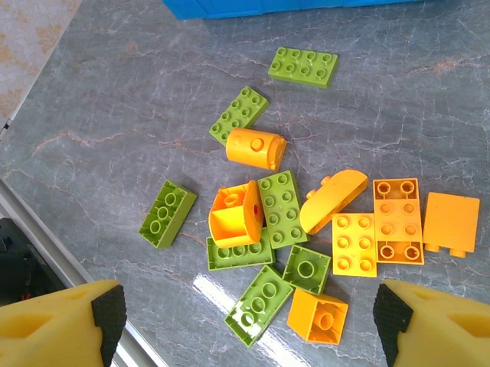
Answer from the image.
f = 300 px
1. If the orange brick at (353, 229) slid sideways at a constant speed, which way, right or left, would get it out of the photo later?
left
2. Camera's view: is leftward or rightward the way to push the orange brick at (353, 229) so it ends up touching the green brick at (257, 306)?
leftward
